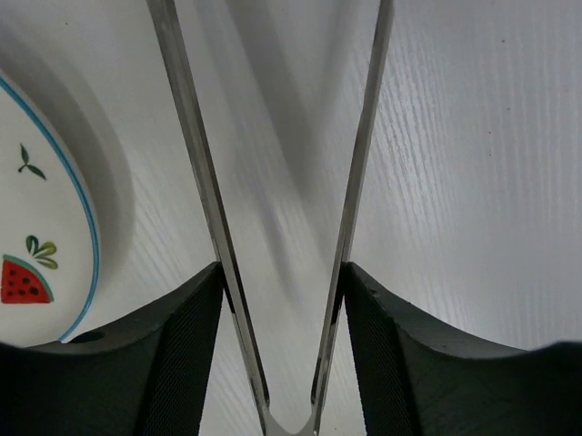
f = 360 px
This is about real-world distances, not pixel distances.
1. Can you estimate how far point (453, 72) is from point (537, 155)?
It comes to 61 millimeters.
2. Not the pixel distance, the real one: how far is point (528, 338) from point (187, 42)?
Straight line: 256 millimeters.
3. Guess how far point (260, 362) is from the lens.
The depth is 236 millimeters.
